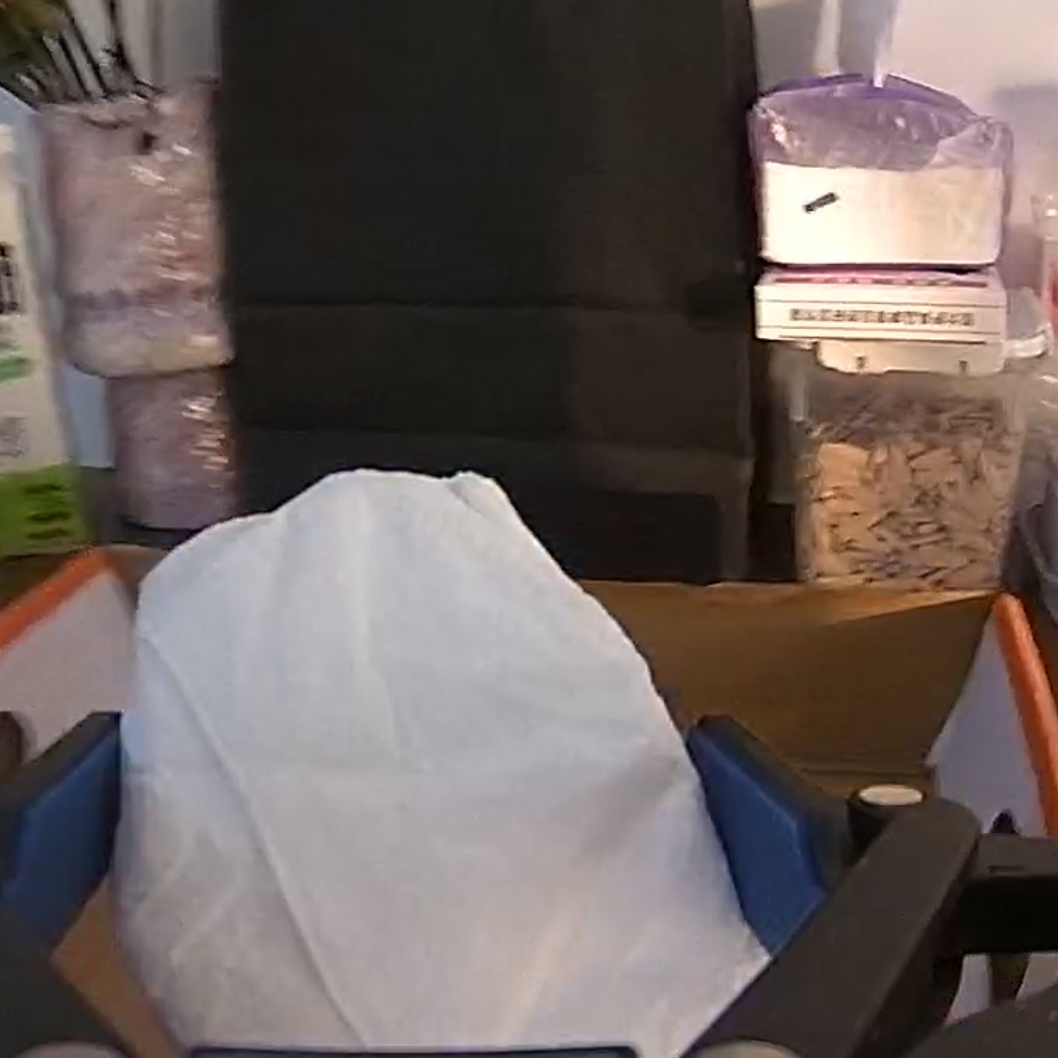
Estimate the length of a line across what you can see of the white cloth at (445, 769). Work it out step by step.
True size ~ 6.6 cm
Opposite edges: (124, 745), (698, 789)
Size in the image = sqrt((698 - 124)**2 + (789 - 745)**2) = 576 px
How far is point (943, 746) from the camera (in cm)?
34.9
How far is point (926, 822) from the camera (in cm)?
8.7
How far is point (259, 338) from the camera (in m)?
0.575
